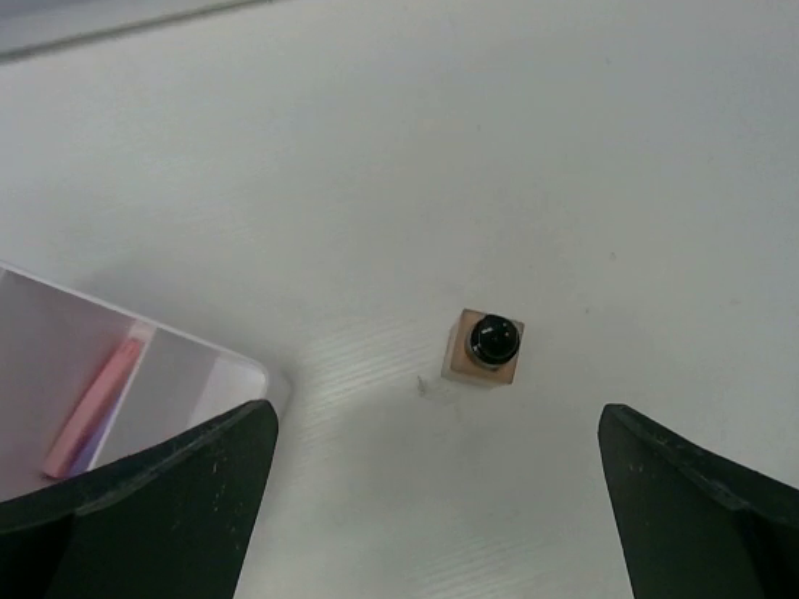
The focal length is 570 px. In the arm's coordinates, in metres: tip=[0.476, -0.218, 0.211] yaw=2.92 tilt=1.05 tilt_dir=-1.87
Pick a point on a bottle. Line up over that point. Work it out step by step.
Bottle: pixel (489, 348)
Going straight down, the gripper lands at: (405, 428)
Gap right in the picture ~ 0.031 m
Gap up in the picture ~ 0.033 m
Picture right, in the arm's axes = (cos(yaw), sin(yaw)) = (cos(2.92), sin(2.92)) = (-0.976, 0.220)
Picture up, in the arm's axes = (-sin(yaw), cos(yaw)) = (-0.220, -0.976)
Move = gap right * picture right + gap up * picture up = 0.031 * (-0.976, 0.220) + 0.033 * (-0.220, -0.976) = (-0.038, -0.025) m
New position = tip + move = (0.476, -0.218) + (-0.038, -0.025) = (0.438, -0.243) m
Distance to move = sqrt((-0.038)**2 + (-0.025)**2) = 0.045 m
Already lined up (within 0.02 m)? 0.045 >= 0.02, so no
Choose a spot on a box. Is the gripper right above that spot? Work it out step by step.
Box: pixel (174, 372)
Going straight down, the gripper lands at: (405, 428)
Gap right in the picture ~ -0.113 m
Gap up in the picture ~ 0.024 m
Picture right, in the arm's axes = (cos(yaw), sin(yaw)) = (cos(2.92), sin(2.92)) = (-0.976, 0.220)
Picture up, in the arm's axes = (-sin(yaw), cos(yaw)) = (-0.220, -0.976)
Move = gap right * picture right + gap up * picture up = -0.113 * (-0.976, 0.220) + 0.024 * (-0.220, -0.976) = (0.105, -0.048) m
New position = tip + move = (0.476, -0.218) + (0.105, -0.048) = (0.581, -0.266) m
Distance to move = sqrt(0.105**2 + (-0.048)**2) = 0.115 m
Lined up (within 0.02 m)? 0.115 >= 0.02, so no
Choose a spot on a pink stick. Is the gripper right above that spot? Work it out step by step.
Pink stick: pixel (94, 412)
Going straight down, the gripper lands at: (405, 428)
Gap right in the picture ~ -0.162 m
Gap up in the picture ~ 0.005 m
Picture right, in the arm's axes = (cos(yaw), sin(yaw)) = (cos(2.92), sin(2.92)) = (-0.976, 0.220)
Picture up, in the arm's axes = (-sin(yaw), cos(yaw)) = (-0.220, -0.976)
Move = gap right * picture right + gap up * picture up = -0.162 * (-0.976, 0.220) + 0.005 * (-0.220, -0.976) = (0.157, -0.041) m
New position = tip + move = (0.476, -0.218) + (0.157, -0.041) = (0.633, -0.259) m
Distance to move = sqrt(0.157**2 + (-0.041)**2) = 0.162 m
Lined up (within 0.02 m)? 0.162 >= 0.02, so no
